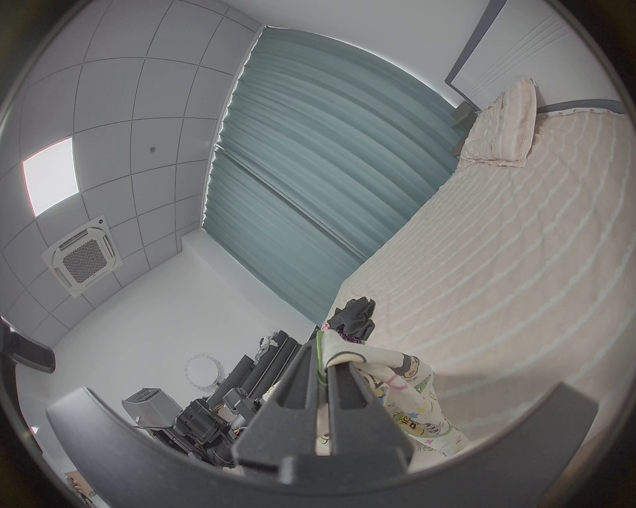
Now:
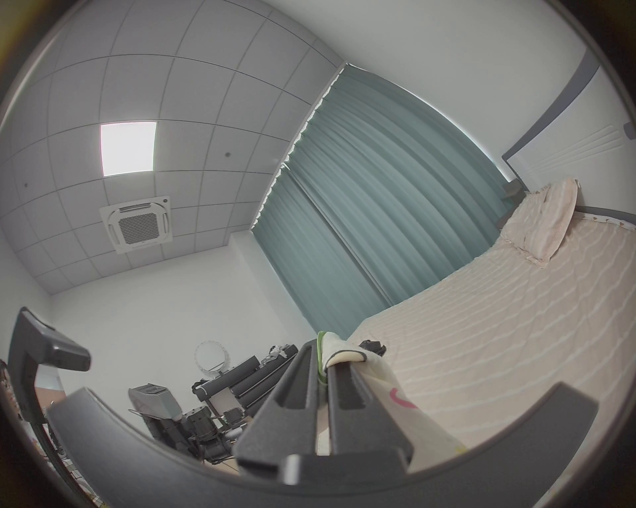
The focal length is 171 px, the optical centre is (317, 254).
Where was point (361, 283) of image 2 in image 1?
[329, 247]
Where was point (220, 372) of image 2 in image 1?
[217, 384]
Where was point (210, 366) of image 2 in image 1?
[206, 382]
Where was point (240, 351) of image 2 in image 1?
[230, 357]
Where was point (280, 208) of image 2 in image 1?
[225, 194]
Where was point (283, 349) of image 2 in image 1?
[272, 338]
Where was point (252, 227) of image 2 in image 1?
[202, 223]
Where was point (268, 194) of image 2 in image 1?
[208, 183]
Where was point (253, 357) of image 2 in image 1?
[245, 356]
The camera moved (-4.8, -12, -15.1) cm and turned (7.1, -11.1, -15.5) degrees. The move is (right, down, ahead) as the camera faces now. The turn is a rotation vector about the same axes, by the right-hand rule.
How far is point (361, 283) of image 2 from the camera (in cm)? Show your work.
Match in image 1: (329, 247)
Lens distortion: small
With the camera's turn undone = (329, 247) rotated by (-7.1, 11.1, 15.5) degrees = (362, 276)
Parallax in y = 276 - 283 = -7 px, too small to triangulate
Estimated depth ≈ 212.3 cm
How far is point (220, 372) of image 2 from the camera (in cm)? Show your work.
Match in image 1: (217, 384)
Lens distortion: too large to triangulate
Estimated depth ≈ 205.3 cm
